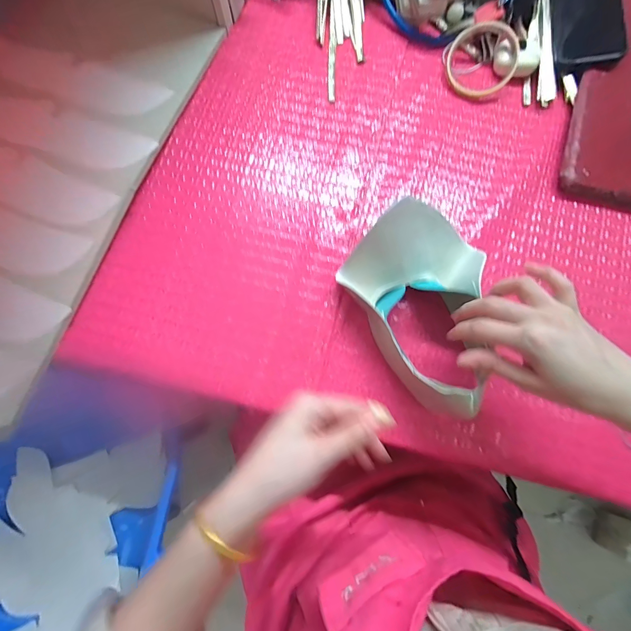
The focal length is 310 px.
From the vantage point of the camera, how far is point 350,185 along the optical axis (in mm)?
387

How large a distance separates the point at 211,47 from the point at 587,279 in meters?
0.56

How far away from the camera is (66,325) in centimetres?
34.4

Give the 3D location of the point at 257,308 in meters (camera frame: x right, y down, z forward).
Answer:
(-0.065, -0.007, 0.356)

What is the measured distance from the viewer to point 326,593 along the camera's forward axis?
11.40 inches

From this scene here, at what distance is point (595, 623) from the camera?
3.190 ft

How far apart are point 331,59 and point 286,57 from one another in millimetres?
63

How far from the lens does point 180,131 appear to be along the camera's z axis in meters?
0.40

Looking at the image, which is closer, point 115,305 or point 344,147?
point 115,305

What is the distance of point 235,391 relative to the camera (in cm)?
33.7

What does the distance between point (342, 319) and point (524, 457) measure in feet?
0.77

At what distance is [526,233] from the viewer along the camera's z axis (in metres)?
0.38

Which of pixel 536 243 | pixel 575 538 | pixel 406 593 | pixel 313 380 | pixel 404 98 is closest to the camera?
pixel 406 593

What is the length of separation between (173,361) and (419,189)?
1.155 ft

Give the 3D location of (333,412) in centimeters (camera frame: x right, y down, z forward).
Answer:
(1.4, 7.2, 23.4)

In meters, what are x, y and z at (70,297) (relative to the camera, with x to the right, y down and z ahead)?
(-0.271, -0.020, 0.349)

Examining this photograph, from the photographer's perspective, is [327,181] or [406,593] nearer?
[406,593]

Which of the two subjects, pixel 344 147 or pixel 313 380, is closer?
pixel 313 380

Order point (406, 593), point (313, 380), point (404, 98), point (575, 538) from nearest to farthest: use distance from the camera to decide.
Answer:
point (406, 593) → point (313, 380) → point (404, 98) → point (575, 538)

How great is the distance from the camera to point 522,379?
236mm

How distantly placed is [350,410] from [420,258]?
0.18 metres

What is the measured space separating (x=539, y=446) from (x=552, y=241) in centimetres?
23.3

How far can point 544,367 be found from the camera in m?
0.22
